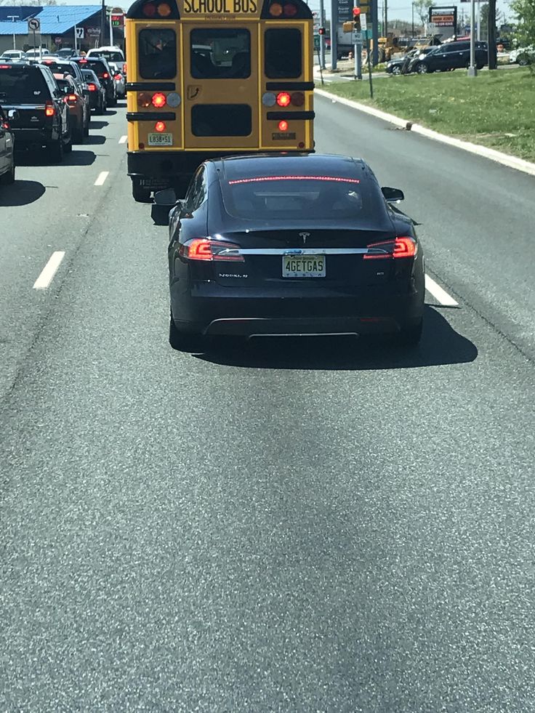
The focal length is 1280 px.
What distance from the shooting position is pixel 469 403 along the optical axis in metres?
7.91

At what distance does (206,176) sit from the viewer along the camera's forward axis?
981 centimetres

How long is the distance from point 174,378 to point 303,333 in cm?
95

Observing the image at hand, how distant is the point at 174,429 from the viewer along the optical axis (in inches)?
289

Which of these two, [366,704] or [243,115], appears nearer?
[366,704]

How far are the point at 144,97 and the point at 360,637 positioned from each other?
1358 centimetres

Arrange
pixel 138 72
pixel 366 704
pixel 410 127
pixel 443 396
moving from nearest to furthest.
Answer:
pixel 366 704, pixel 443 396, pixel 138 72, pixel 410 127

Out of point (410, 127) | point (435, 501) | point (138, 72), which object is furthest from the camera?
point (410, 127)

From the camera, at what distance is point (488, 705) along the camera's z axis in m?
4.10

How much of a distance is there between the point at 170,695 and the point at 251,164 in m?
6.28

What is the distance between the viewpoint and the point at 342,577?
5.16 m

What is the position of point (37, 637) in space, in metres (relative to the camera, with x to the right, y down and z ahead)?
(-0.83, 1.01, 4.59)

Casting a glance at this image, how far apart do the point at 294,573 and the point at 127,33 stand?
43.1 ft

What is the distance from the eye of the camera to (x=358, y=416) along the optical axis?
7.63 metres

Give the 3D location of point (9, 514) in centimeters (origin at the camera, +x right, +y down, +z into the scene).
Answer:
(-119, 73, 590)

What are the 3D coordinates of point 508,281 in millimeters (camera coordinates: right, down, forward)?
(2305, -716, 12227)

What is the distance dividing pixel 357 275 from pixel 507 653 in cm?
458

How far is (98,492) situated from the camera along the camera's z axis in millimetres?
6203

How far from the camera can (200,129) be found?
1753 centimetres

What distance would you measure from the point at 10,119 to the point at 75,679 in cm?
2223

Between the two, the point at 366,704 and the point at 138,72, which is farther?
the point at 138,72

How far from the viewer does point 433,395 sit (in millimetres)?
8109

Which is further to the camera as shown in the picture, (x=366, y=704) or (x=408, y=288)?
(x=408, y=288)
